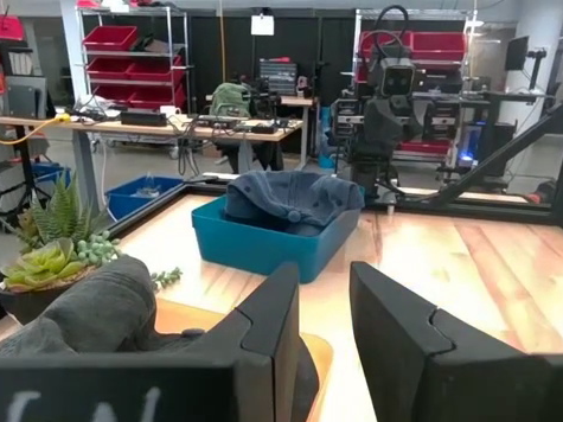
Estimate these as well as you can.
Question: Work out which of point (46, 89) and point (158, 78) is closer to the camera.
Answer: Closer: point (46, 89)

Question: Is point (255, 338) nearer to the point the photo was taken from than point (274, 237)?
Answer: yes

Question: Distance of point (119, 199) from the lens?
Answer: The depth is 9.6 feet.

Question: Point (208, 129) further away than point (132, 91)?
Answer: no

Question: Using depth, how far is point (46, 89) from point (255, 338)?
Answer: I'd say 9.5 feet.

